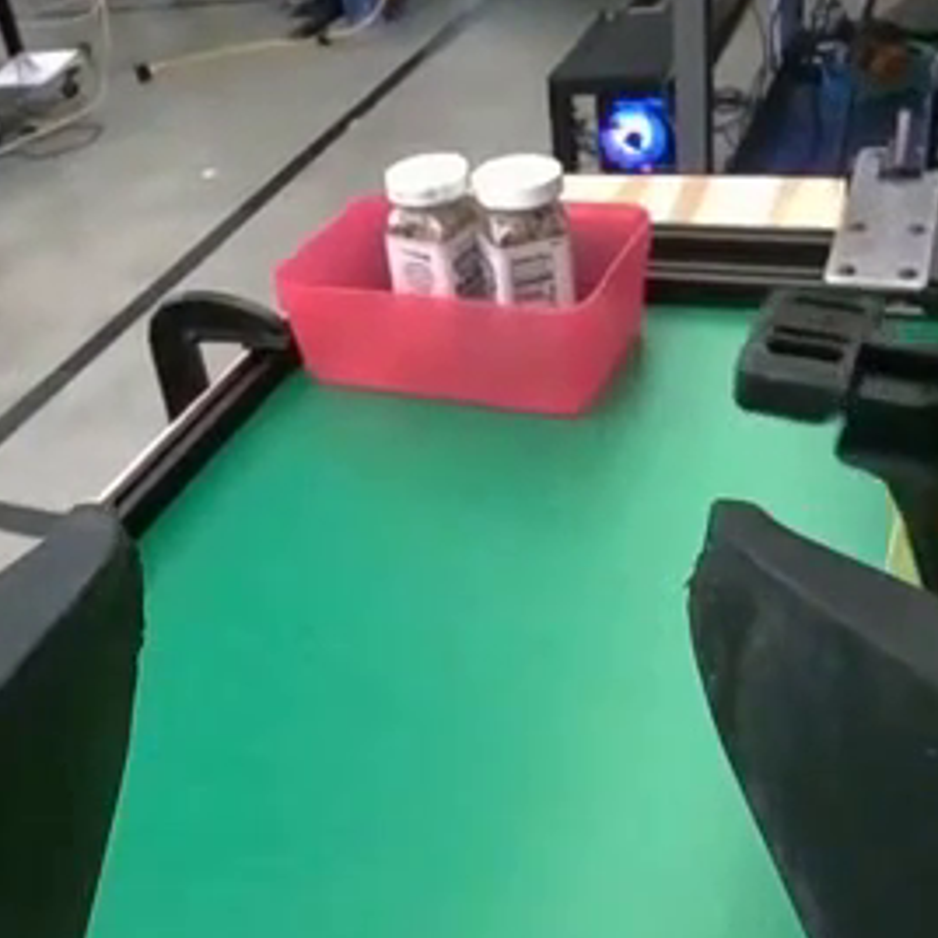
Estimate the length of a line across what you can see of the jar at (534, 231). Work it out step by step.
Real span ≈ 5.0 cm
Opposite edges: (483, 237), (570, 227)
Span in the image = √((570 − 483)² + (237 − 227)²) = 88 px
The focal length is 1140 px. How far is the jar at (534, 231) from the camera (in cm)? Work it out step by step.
Distance = focal length × real span / span in the image = 1140 × 5.0 / 88 = 64.8 cm
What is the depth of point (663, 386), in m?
0.616
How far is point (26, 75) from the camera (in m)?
4.587
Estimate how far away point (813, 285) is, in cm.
65.3
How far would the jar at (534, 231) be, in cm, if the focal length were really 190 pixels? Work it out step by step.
Distance = focal length × real span / span in the image = 190 × 5.0 / 88 = 10.8 cm
